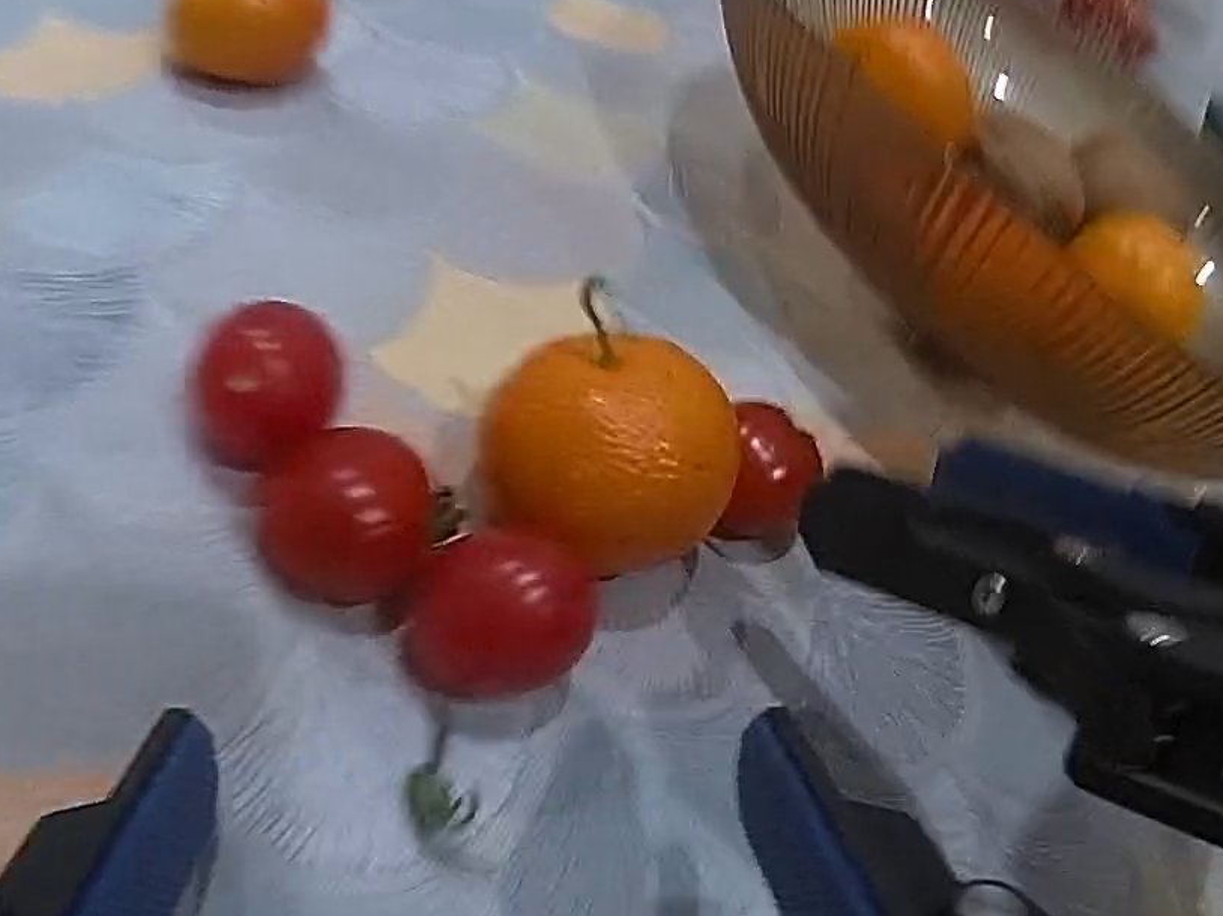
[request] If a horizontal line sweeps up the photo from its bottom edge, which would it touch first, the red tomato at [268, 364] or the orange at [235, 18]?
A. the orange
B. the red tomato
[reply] B.
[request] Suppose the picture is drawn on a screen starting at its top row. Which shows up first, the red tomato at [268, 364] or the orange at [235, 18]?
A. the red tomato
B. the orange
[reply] B.
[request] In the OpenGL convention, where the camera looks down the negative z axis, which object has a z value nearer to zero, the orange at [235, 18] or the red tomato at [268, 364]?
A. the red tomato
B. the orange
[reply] A.
